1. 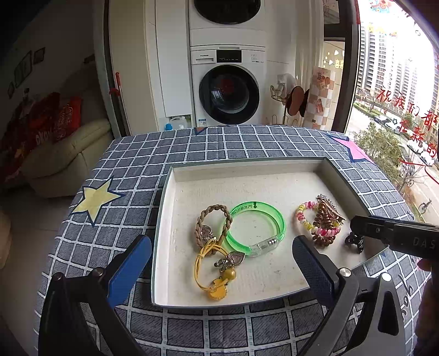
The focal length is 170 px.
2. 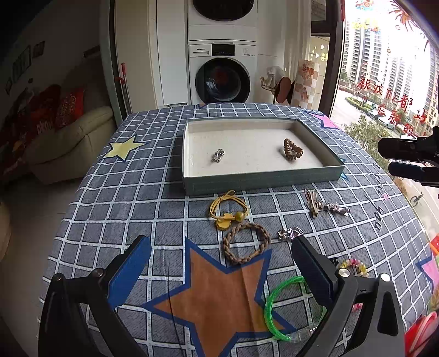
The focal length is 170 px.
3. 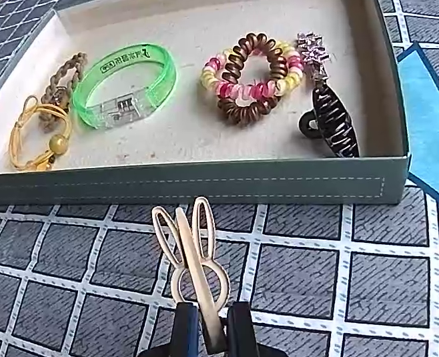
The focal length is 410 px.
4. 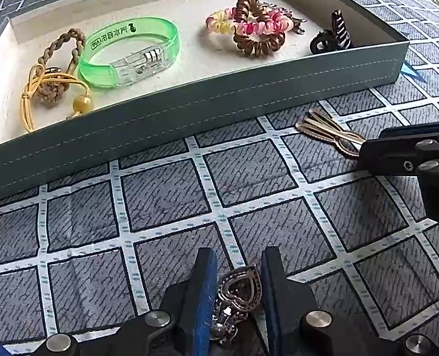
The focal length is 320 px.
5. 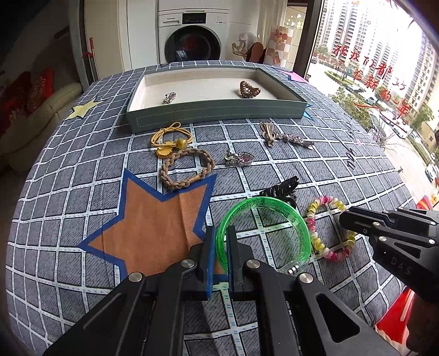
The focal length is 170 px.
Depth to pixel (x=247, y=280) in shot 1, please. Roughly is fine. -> 162mm.
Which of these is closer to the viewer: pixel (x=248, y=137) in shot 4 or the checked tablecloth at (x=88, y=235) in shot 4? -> The checked tablecloth at (x=88, y=235) in shot 4.
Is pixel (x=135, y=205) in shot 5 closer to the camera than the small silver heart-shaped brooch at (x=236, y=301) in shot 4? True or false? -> False.
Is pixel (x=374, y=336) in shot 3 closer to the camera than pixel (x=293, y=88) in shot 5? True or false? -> True.
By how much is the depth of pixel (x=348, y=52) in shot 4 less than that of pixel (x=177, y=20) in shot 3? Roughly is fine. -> 169mm.
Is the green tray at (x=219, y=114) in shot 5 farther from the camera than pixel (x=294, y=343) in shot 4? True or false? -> True.
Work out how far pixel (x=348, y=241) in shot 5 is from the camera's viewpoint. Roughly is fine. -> 136mm.
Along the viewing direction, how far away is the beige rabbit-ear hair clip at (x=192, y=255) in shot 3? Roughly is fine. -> 136mm.
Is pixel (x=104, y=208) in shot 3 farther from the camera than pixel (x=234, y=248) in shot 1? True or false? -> True.
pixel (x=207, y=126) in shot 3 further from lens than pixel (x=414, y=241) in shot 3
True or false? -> True.
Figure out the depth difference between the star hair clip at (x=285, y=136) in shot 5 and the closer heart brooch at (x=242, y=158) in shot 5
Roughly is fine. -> 32mm.
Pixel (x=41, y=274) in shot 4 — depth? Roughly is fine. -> 127mm.
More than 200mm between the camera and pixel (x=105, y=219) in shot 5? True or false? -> False.
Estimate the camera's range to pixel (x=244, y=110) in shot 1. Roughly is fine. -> 1178mm.
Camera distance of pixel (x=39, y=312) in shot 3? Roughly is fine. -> 202mm.
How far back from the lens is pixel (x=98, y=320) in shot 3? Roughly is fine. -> 190mm.
